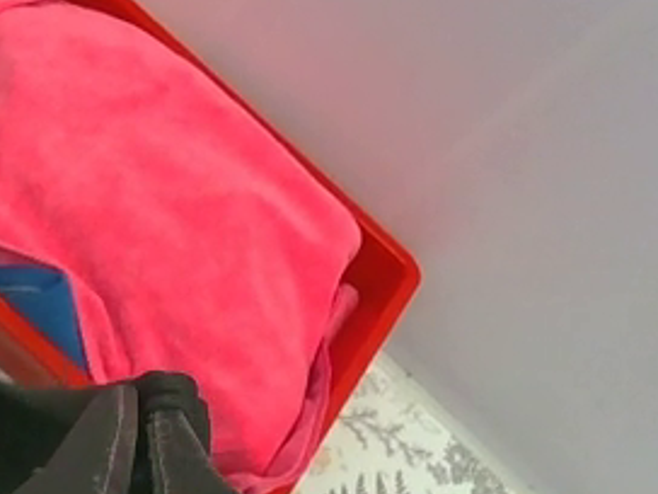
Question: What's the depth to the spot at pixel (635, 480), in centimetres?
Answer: Approximately 79.9 centimetres

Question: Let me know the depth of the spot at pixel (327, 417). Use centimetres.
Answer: Approximately 63.4 centimetres

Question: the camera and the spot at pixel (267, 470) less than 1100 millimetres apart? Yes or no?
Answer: Yes

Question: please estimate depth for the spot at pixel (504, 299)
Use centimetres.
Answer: Approximately 75.5 centimetres

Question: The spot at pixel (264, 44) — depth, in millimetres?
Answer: Approximately 714 millimetres

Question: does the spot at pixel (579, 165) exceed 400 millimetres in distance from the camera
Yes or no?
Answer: Yes

